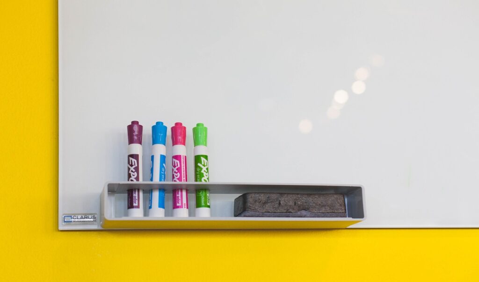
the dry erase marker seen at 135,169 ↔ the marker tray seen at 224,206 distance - 133 mm.
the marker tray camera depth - 1066 mm.
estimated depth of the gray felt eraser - 1012 mm.
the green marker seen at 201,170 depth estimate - 1027 mm.
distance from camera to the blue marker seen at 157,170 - 1020 mm.
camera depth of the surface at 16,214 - 1019 mm.
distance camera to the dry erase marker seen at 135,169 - 1013 mm.
